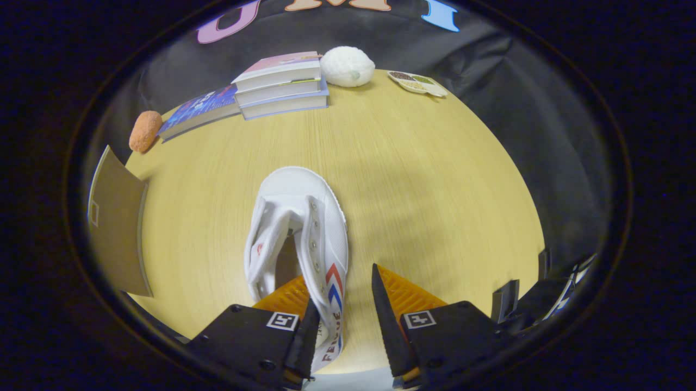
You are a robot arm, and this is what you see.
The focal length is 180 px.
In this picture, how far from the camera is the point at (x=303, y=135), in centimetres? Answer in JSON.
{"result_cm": 25.5}
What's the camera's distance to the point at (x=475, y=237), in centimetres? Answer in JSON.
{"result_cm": 19.7}
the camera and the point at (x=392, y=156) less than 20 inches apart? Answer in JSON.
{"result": true}
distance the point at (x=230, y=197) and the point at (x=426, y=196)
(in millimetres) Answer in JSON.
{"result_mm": 257}
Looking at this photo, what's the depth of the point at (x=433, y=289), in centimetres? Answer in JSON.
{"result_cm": 16.5}
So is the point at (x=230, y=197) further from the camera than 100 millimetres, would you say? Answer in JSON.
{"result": true}
